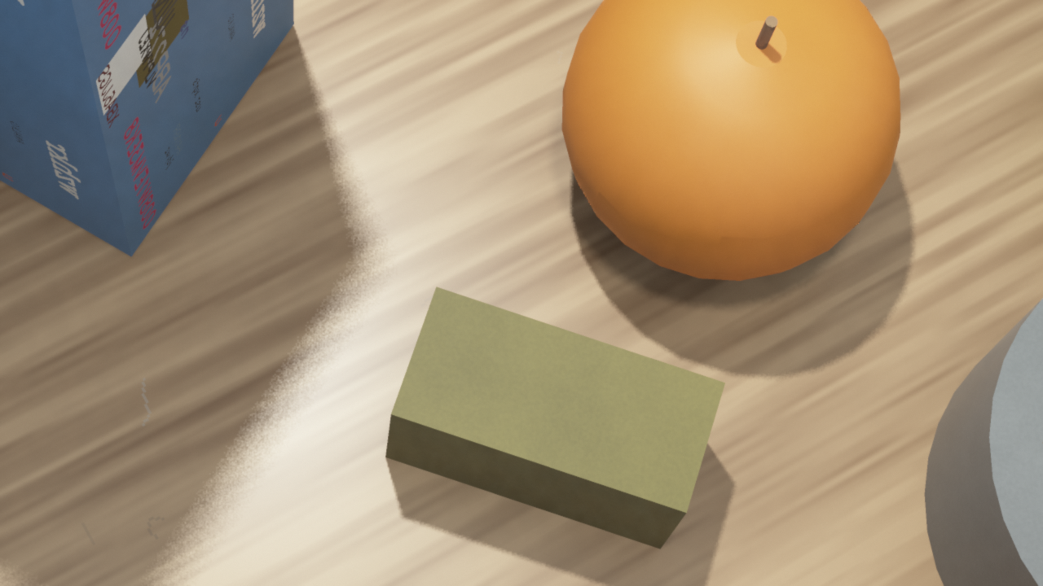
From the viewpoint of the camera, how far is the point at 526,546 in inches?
18.07

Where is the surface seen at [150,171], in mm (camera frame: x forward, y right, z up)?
(450, -79, 26)

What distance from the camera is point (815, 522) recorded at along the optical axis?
1.532 feet

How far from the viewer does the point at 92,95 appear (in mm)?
391

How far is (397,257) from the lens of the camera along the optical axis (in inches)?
18.83

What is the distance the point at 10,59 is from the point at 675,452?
6.03 inches

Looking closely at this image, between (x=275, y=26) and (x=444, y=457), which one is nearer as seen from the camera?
(x=444, y=457)

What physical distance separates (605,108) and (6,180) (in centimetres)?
13.7

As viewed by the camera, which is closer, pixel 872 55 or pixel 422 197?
pixel 872 55

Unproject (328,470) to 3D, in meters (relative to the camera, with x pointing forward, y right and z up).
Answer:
(0.460, -0.042, -0.039)

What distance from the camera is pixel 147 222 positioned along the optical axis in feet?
1.536

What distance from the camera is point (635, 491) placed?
430 mm

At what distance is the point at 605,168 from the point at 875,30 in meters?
0.064

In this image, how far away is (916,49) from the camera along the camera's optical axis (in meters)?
0.508

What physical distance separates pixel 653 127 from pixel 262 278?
0.100m

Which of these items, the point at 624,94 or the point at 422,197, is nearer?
the point at 624,94

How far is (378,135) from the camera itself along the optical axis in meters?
0.488
